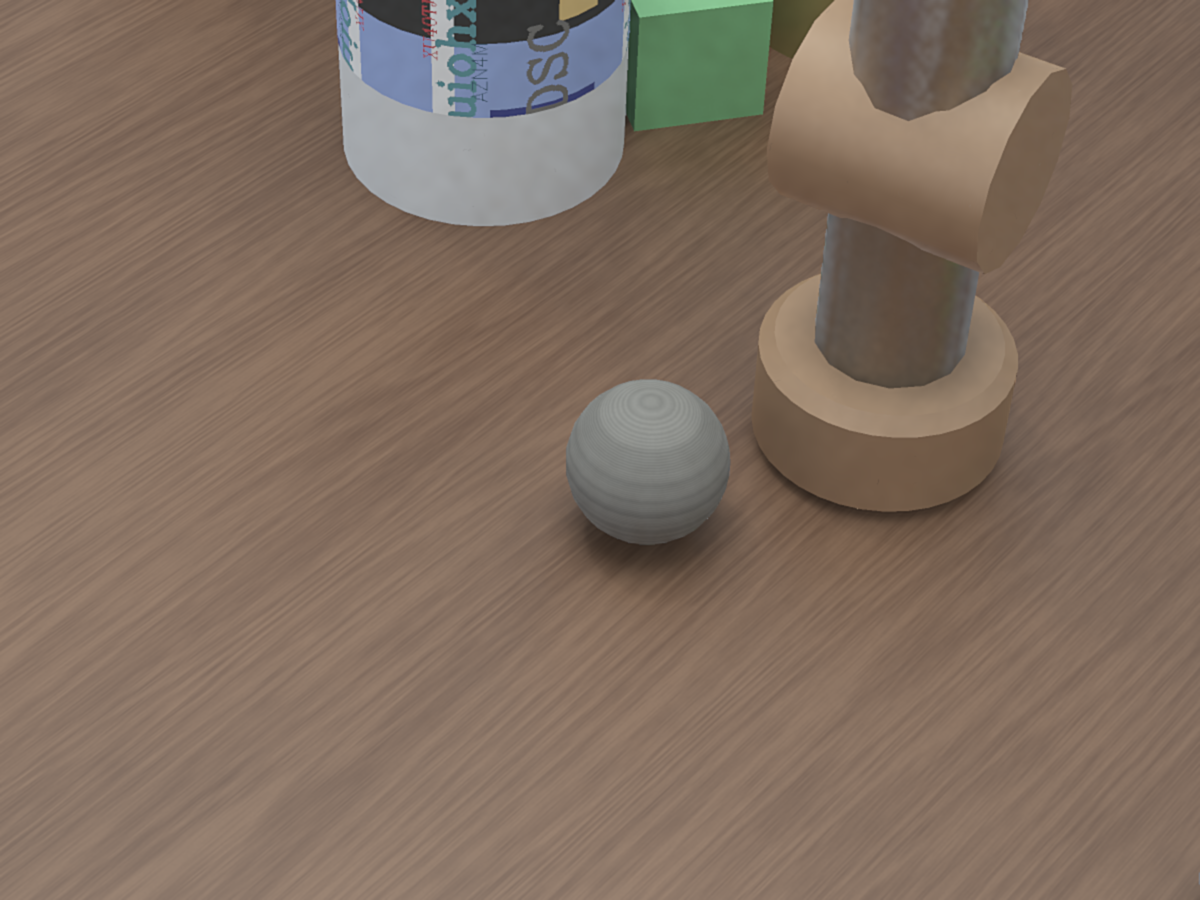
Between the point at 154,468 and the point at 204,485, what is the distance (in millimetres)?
15

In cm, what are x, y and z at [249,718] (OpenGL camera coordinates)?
(-8.6, -6.6, -60.1)

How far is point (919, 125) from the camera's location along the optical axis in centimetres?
58.4

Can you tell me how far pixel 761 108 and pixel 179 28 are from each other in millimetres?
194

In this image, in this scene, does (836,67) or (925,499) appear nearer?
(836,67)

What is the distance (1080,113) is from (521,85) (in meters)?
0.196

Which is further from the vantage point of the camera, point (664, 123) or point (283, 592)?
point (664, 123)

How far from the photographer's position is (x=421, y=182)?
2.413 feet

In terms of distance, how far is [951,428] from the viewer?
0.638 m

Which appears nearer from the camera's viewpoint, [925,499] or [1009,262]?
[925,499]

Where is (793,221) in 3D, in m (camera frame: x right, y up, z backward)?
(0.059, 0.069, -0.748)

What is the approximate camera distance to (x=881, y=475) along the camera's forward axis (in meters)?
0.645

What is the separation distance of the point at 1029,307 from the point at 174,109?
10.83 inches

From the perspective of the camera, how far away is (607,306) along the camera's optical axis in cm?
71.7

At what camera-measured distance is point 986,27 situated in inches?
22.40

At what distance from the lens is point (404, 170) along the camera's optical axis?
73.5 cm

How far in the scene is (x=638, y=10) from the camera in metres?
0.752

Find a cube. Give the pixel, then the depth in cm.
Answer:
(696, 61), 76.6 cm
